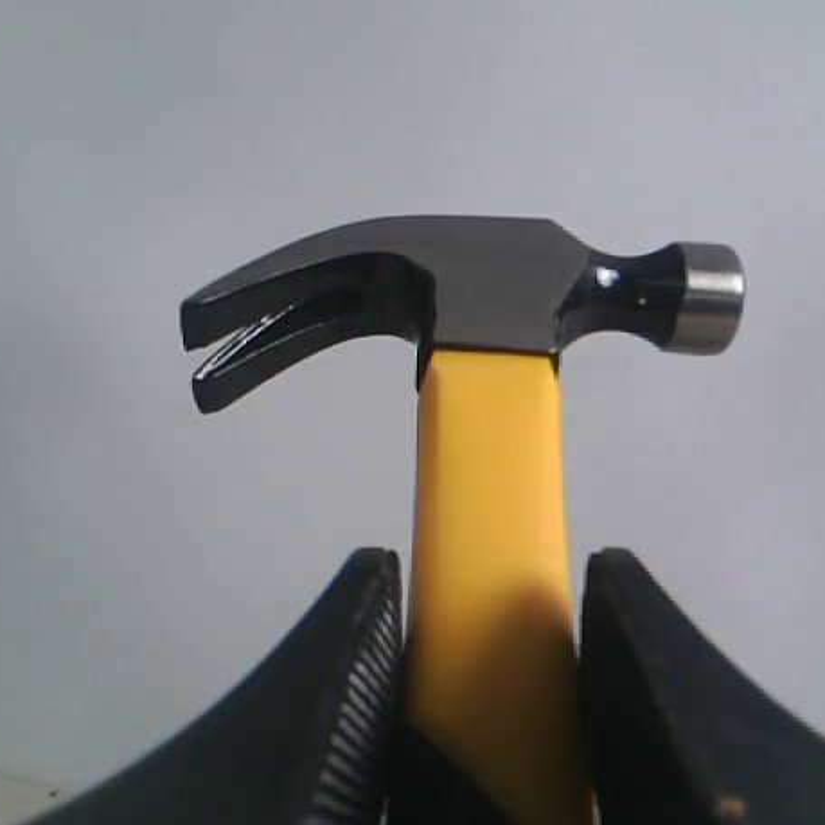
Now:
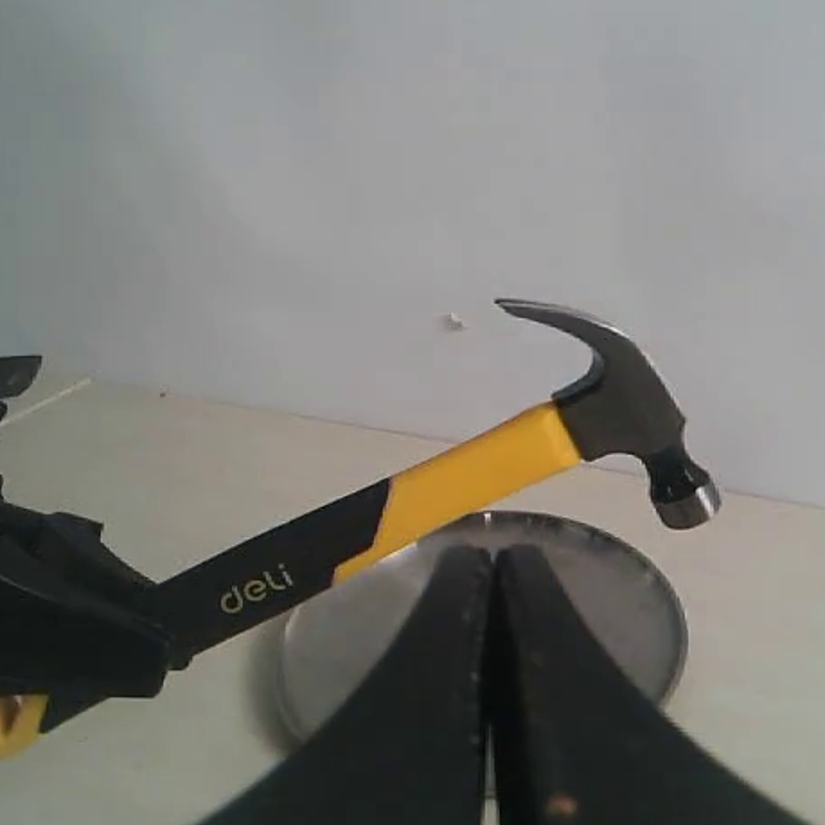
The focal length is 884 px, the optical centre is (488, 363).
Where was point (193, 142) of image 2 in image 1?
[135, 461]
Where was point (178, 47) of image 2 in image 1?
[136, 336]
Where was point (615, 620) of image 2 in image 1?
out of view
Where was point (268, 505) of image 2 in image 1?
out of view
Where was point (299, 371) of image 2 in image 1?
hidden
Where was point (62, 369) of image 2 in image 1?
out of view
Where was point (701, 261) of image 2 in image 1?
out of view
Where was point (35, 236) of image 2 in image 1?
out of view
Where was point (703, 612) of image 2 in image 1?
out of view
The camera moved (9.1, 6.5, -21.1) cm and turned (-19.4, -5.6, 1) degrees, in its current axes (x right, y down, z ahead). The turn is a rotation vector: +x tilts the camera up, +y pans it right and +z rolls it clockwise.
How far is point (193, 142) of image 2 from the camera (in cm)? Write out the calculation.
In image 1: (135, 461)
Lens distortion: small
With the camera's turn undone = (135, 461) rotated by (19.4, 5.6, -1) degrees = (226, 165)
Parallax in x = 226 - 193 = 33 px
Pixels from centre = 226 - 488 = -262 px
Depth = (focal length * move right - pixels from centre * move ahead) / parallax = (884 * 9.1 - (-262) * (-21.1)) / 33 = (8044.4 - 5528.2) / 33 = 2516.2 / 33 = 76.2 cm
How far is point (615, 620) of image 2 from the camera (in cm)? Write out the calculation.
In image 1: out of view, so can't triangulate
Depth: about 56.8 cm
